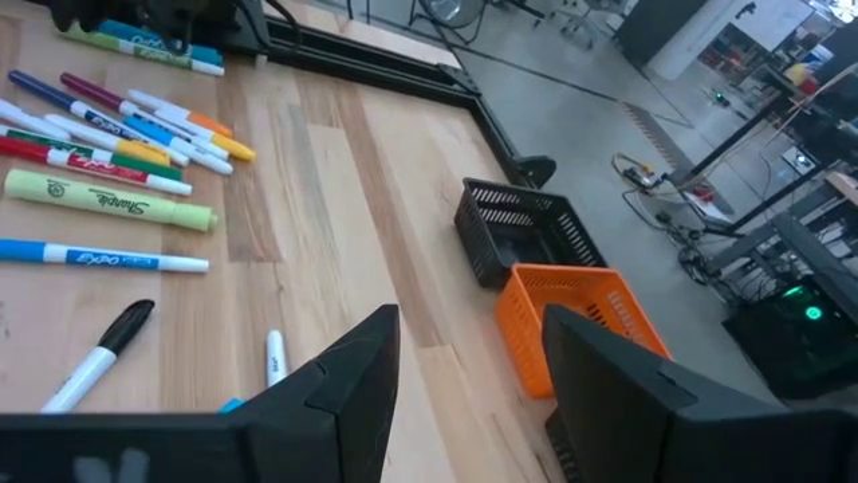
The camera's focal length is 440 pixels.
Please report the left/right offset of the blue-capped marker at <19, 250> from the gripper. Give it in centimetres. left: 25.4
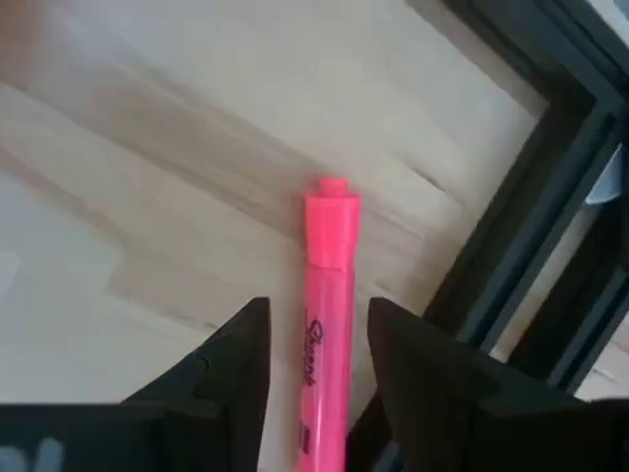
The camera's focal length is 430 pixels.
Please report the left/right offset of the pink highlighter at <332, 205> from the gripper. Give it in centimetres. right: 0.7
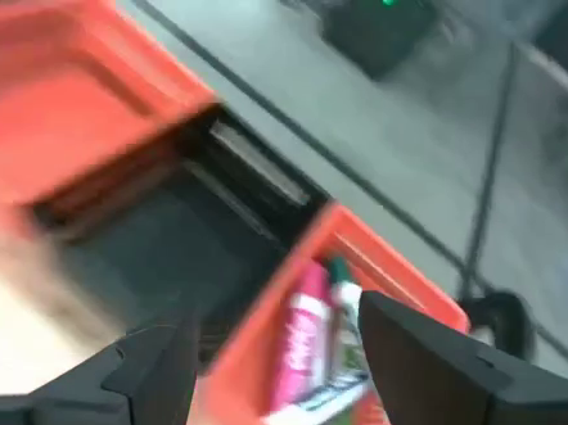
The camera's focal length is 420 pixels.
Please report the left/right offset of the orange bin at <339, 236> from the gripper. Give it in centimetres. right: 5.5
